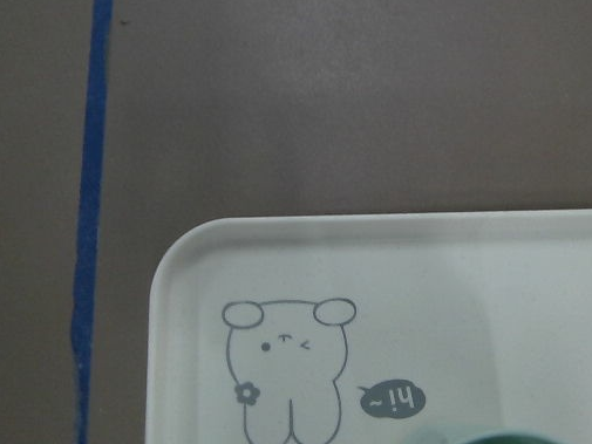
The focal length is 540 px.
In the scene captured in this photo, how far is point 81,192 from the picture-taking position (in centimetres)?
26.3

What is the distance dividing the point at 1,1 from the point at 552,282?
1.018 ft

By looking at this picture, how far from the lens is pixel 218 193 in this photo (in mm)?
263

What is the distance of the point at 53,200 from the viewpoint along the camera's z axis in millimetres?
262

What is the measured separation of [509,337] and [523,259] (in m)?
0.037

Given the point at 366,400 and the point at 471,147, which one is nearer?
the point at 366,400

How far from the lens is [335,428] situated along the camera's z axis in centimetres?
23.9

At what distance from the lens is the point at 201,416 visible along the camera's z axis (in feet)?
0.787

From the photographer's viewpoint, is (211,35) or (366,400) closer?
(366,400)

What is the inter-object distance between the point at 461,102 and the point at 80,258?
20.1 centimetres

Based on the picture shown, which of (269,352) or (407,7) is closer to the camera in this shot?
(269,352)

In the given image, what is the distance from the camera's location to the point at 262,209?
0.858 ft

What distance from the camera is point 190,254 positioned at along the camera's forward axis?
248 millimetres

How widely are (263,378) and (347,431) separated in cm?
4.3

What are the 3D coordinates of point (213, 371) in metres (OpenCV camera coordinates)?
(-0.036, 0.066, 0.243)

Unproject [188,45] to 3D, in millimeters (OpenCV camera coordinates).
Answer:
(-56, -91, 277)

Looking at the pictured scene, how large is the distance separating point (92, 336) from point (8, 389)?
0.041 meters

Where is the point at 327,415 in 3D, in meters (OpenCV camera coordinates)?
(0.014, 0.084, 0.240)

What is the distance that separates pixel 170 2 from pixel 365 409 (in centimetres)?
22.3

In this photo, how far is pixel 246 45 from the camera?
0.909 ft

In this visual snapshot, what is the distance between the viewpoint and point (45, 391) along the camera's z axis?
0.808ft
